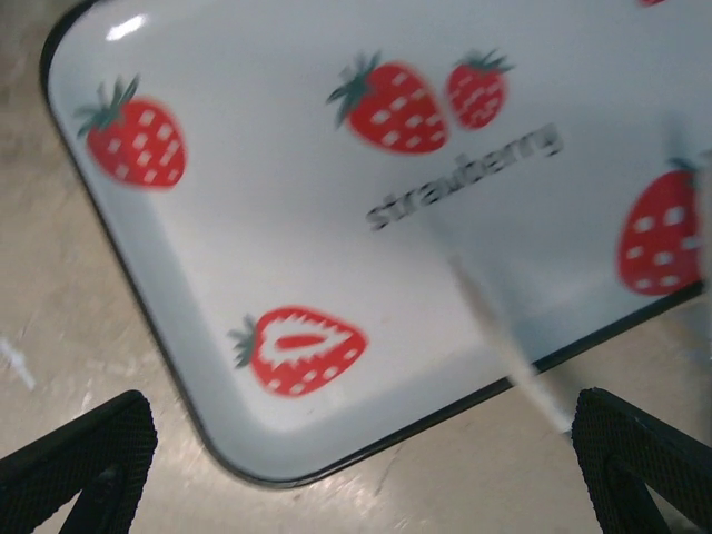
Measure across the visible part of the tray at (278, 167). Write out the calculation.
Actual span ≈ 31.0 cm
Opposite edges: (111, 244), (700, 244)
Span in the image = 700 - 111 = 589 px
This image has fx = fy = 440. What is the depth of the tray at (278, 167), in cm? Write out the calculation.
Depth = focal length * actual span / span in the image = 440 * 31.0 / 589 = 23.2 cm
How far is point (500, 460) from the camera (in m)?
0.227
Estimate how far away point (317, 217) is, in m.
0.227
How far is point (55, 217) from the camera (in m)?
0.231
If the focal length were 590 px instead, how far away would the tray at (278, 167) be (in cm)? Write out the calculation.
Depth = focal length * actual span / span in the image = 590 * 31.0 / 589 = 31.1 cm
